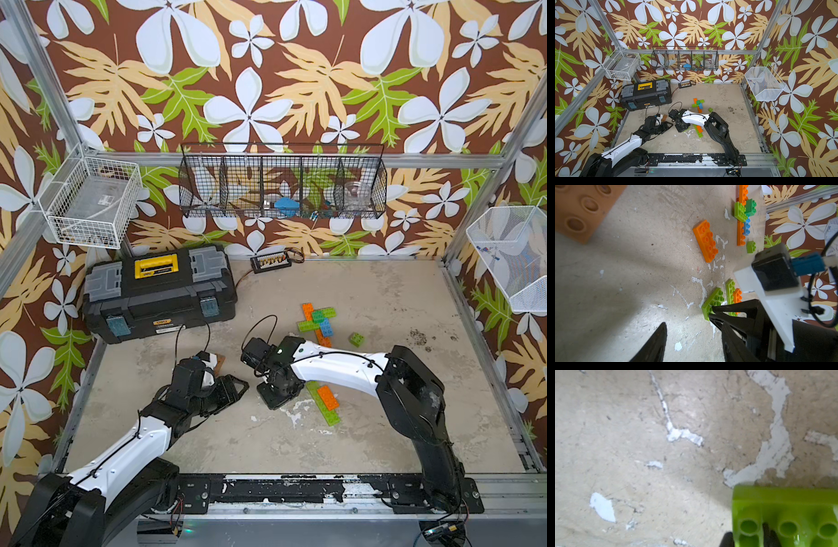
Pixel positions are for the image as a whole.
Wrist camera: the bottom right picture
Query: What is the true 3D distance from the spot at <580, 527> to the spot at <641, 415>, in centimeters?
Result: 7.6 centimeters
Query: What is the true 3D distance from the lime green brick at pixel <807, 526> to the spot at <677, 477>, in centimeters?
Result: 6.1 centimeters
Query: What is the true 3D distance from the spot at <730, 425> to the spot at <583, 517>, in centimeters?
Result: 9.3 centimeters
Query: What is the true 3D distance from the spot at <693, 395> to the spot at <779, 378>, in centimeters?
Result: 3.4 centimeters
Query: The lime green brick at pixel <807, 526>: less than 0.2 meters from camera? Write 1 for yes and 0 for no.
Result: 1
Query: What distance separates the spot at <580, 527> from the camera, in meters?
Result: 0.142 meters
